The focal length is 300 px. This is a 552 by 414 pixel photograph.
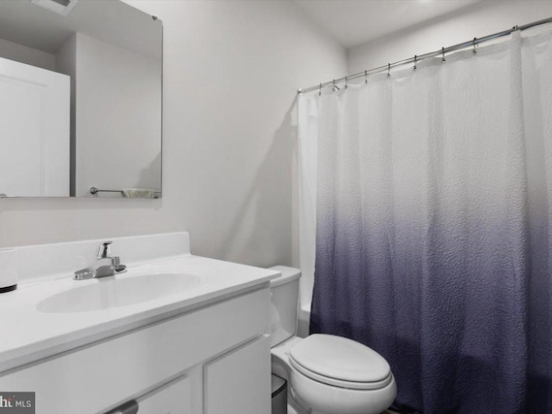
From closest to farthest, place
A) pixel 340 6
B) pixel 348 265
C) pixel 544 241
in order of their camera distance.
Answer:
pixel 544 241
pixel 348 265
pixel 340 6

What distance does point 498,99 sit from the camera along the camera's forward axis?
4.14 ft

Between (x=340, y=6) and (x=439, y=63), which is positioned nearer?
(x=439, y=63)

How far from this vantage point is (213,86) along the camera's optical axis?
152cm

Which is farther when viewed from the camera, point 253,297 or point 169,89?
point 169,89

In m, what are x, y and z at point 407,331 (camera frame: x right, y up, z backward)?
(0.68, -0.64, -1.52)

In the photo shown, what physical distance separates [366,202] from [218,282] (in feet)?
3.36

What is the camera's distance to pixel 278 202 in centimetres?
193

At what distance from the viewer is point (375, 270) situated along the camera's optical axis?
1.60 m

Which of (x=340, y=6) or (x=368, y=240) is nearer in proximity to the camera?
(x=368, y=240)

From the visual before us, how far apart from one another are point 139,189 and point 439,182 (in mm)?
1367

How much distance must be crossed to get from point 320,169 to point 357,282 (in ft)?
2.28

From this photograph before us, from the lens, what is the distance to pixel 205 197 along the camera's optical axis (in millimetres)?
1475

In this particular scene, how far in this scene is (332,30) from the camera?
2.34 meters

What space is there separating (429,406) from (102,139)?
186cm

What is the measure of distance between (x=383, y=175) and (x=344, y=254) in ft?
1.63

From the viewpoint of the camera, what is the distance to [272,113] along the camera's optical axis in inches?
73.8

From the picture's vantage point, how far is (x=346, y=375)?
1.18 metres

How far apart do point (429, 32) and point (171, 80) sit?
198 centimetres

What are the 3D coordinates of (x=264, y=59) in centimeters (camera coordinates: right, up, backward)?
(-7, 90, -181)

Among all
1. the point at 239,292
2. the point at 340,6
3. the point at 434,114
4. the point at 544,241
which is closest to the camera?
the point at 239,292

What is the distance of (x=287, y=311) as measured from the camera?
61.7 inches

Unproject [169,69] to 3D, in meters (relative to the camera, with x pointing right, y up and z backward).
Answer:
(-0.48, 0.62, -1.34)
